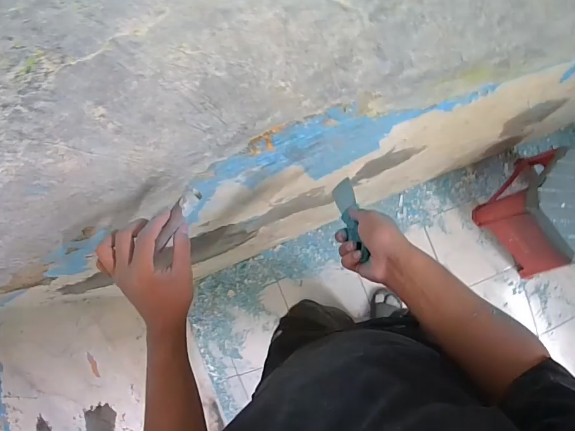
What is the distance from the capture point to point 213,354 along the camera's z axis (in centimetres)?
153.3

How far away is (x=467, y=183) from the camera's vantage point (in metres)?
1.42

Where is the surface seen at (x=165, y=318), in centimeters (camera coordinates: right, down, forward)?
(-14.0, 11.7, 41.8)

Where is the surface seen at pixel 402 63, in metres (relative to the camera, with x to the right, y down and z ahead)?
(0.135, -0.182, 0.420)

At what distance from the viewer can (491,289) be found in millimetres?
1359

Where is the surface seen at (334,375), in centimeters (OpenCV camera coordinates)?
(4.4, 14.5, 33.2)

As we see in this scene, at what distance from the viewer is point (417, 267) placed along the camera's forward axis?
17.08 inches

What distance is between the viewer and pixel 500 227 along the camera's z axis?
127.6 cm

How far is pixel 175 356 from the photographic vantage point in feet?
1.38

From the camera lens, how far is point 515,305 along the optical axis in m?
1.33

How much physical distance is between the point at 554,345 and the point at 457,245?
2.074ft

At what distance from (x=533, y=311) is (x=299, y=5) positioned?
1519 millimetres

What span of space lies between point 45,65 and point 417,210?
140.7 centimetres

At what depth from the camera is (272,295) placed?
5.018 ft

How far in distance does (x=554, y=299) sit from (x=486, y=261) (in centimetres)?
36.5

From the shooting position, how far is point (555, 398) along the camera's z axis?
9.19 inches
